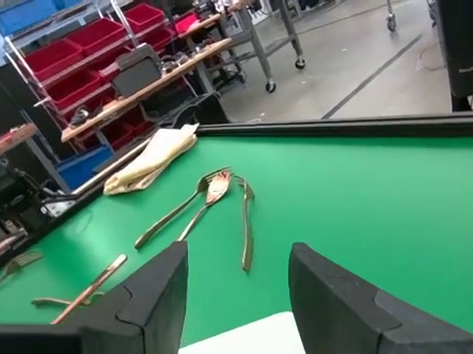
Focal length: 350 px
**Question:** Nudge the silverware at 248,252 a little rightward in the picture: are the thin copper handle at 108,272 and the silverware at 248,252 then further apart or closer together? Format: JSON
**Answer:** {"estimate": "further apart"}

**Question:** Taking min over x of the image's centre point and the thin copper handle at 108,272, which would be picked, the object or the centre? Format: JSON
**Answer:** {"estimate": "the object"}

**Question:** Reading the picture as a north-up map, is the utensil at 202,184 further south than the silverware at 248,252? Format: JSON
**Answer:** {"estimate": "no"}

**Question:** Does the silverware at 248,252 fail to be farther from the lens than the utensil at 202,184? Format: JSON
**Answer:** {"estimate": "yes"}

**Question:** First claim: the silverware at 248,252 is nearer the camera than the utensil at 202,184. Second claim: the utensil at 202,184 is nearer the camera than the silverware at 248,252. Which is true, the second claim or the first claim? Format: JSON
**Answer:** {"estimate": "the first claim"}

